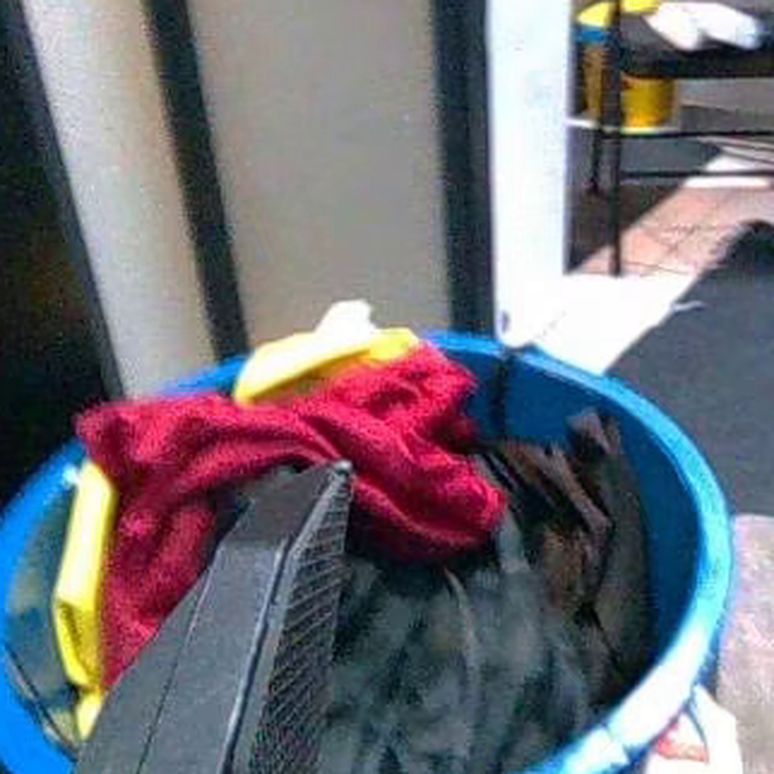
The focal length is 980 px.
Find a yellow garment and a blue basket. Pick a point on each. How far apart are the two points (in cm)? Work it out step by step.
Yellow garment: at (82, 568), depth ≈ 43.0 cm
Blue basket: at (686, 520), depth ≈ 42.7 cm
Difference in the image plane ≈ 26.6 cm
Depth difference = 43.0 - 42.7 = 0.3 cm
Distance = √(difference in the image plane² + depth difference²) = √(26.6² + 0.3²) = 26.6 cm
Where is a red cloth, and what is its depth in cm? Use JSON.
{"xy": [174, 450], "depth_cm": 44.3}
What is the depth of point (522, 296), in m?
1.35
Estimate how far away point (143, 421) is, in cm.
45.1
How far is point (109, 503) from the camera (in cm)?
45.0
